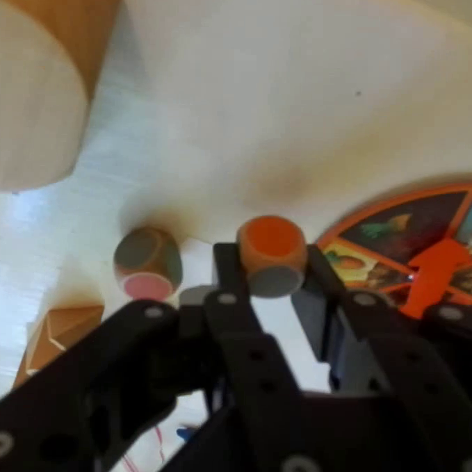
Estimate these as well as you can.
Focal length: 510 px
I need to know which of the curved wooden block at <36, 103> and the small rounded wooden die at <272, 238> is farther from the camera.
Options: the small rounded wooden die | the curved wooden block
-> the small rounded wooden die
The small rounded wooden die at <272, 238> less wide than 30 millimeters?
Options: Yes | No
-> Yes
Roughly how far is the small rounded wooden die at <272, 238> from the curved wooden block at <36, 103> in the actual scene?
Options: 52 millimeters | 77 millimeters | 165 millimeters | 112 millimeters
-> 77 millimeters
